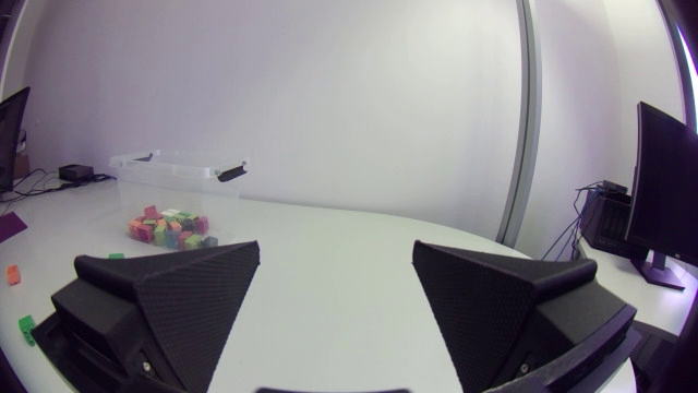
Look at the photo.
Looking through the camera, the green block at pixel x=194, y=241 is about 387 millimeters away.
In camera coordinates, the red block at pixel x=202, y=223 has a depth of 374 millimeters.
